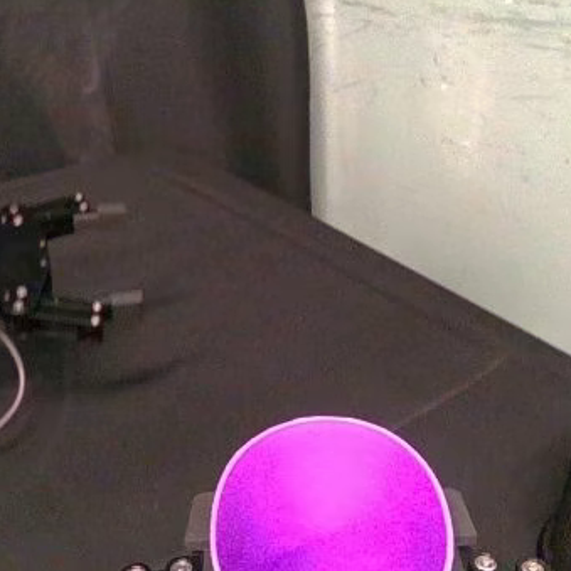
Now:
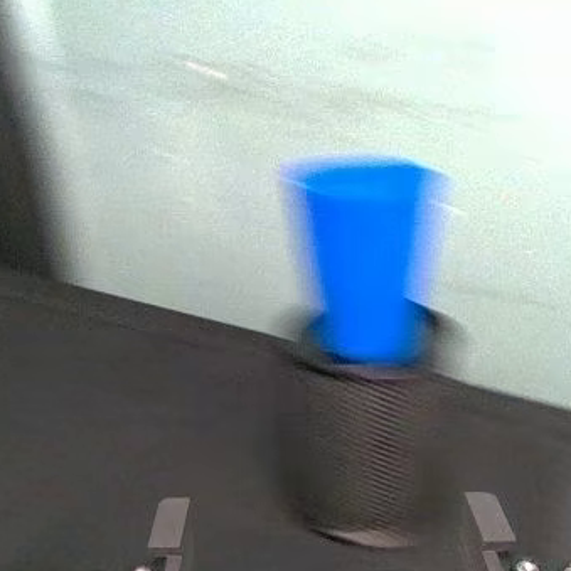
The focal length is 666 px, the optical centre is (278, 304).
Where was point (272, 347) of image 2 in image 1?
[533, 350]
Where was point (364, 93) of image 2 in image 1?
out of view
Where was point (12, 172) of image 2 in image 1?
[279, 83]
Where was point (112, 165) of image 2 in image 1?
[377, 85]
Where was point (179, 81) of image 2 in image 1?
[470, 4]
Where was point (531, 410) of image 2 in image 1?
out of view
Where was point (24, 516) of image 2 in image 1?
hidden
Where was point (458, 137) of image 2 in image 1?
out of view
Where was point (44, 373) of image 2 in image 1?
[296, 328]
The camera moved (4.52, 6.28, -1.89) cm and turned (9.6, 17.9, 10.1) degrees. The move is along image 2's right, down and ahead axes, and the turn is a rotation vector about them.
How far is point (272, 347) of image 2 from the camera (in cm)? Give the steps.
Same point in image 1: (533, 350)
Lens distortion: small
With the camera's turn undone = (533, 350) rotated by (-9.6, -17.9, -10.1) degrees = (330, 432)
Shift in y = 432 - 347 = 85 px
Pixels from centre = 432 - 304 = 128 px
Depth = (focal length * move down - pixels from centre * move ahead) / shift = (666 * 6.28 - 128 * (-1.89)) / 85 = (4182.48 - (-241.92)) / 85 = 4424.4 / 85 = 52.1 cm
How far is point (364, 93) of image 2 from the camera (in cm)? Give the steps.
Same point in image 1: out of view, so can't triangulate
Depth: about 70.0 cm
